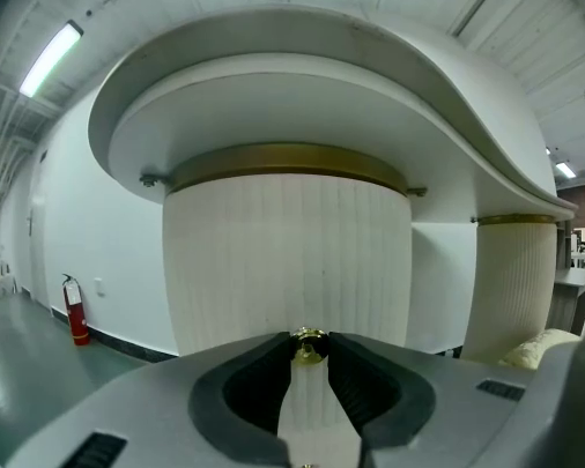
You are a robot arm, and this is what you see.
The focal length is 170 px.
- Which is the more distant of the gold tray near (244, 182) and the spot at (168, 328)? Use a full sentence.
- I can't answer that: there isn't a gold tray in the photo.
